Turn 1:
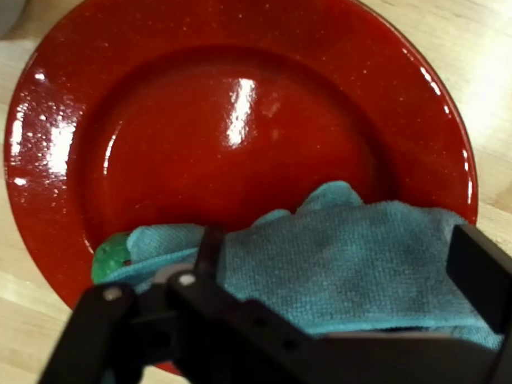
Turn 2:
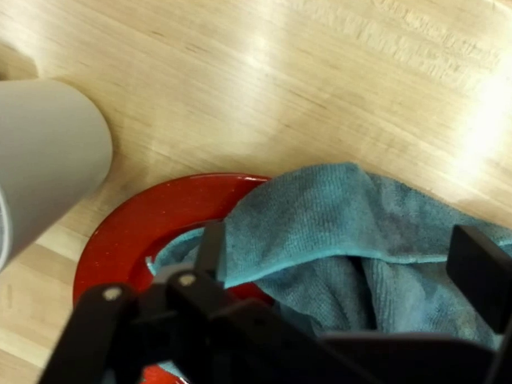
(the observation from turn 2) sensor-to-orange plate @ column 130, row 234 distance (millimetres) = 288
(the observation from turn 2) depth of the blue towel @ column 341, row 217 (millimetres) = 204
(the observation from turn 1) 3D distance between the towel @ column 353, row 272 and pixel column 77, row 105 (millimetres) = 164
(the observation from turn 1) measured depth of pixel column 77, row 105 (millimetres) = 218
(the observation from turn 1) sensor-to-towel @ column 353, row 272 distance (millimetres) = 179
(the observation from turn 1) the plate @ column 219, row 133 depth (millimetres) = 226
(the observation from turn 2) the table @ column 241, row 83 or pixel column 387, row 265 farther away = table @ column 241, row 83
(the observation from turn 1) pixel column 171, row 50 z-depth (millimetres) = 201
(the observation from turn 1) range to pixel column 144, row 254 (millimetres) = 227
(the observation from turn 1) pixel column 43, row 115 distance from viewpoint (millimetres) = 219
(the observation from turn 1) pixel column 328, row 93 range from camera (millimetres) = 203
